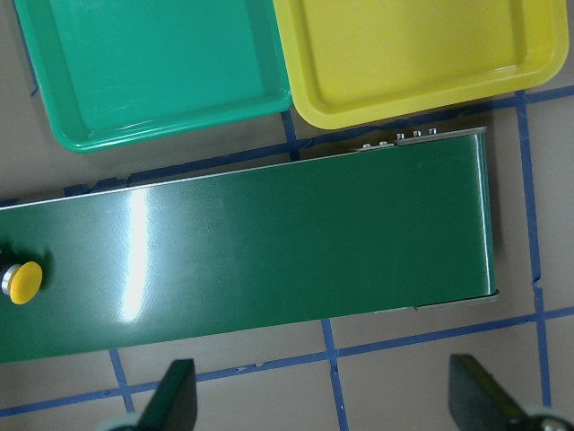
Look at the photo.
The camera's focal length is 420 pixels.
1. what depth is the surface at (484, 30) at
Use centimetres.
approximately 41.3 centimetres
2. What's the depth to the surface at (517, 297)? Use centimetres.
approximately 46.3 centimetres
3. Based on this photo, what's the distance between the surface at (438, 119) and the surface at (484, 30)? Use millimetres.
approximately 95 millimetres
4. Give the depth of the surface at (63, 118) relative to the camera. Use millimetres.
approximately 412 millimetres
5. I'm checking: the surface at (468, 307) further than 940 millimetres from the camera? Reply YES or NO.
NO
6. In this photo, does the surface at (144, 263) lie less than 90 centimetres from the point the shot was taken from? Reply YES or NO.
YES
